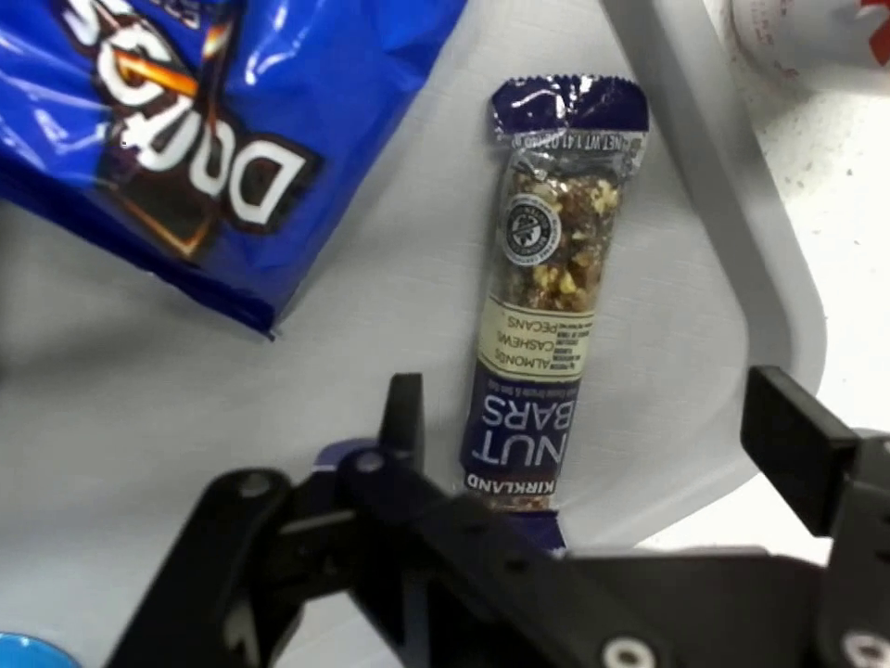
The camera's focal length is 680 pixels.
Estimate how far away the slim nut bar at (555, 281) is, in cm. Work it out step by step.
True size ≈ 14.2 cm
Endpoints: (536, 511), (573, 75)
Size in pixels = √((573 − 536)² + (511 − 75)²) = 438 px
Distance = focal length × true size / size in pixels = 680 × 14.2 / 438 = 22.0 cm
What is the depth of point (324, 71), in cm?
15.0
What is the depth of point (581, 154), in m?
0.20
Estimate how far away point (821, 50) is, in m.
0.16
